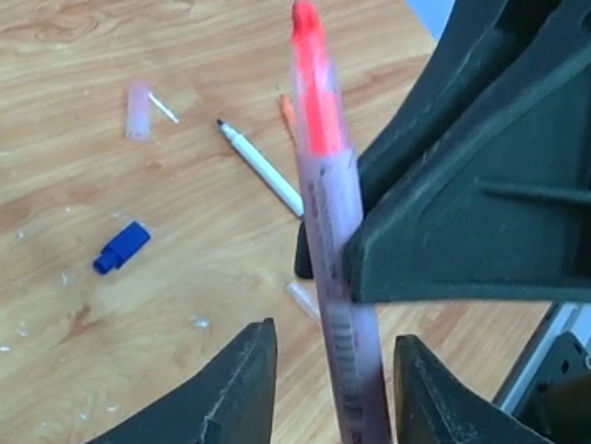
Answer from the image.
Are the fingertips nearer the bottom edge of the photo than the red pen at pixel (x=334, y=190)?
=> Yes.
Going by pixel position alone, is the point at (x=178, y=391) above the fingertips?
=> No.
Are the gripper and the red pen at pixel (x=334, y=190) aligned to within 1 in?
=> No.
